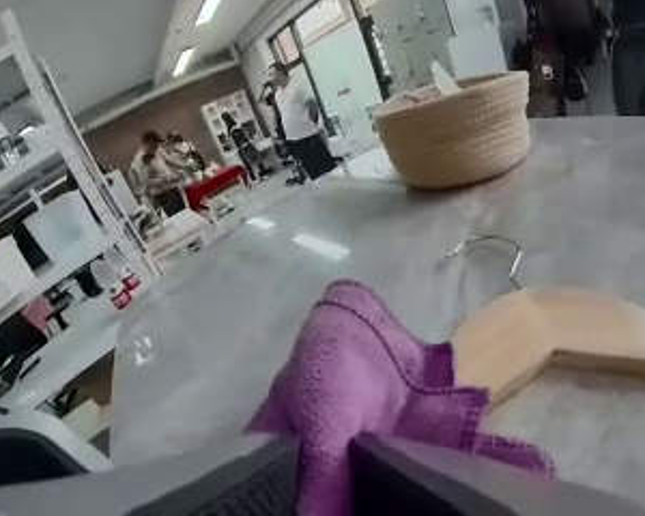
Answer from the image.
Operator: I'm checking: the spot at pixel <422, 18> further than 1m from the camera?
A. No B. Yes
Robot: B.
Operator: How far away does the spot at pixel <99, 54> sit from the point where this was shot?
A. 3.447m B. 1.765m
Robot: A.
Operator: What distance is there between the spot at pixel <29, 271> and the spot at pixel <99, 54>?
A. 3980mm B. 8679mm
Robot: A.
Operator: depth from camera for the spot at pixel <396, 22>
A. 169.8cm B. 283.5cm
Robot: B.
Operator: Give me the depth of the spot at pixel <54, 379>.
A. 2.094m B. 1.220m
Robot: B.
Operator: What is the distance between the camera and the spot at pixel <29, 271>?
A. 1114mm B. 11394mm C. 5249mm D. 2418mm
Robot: A.
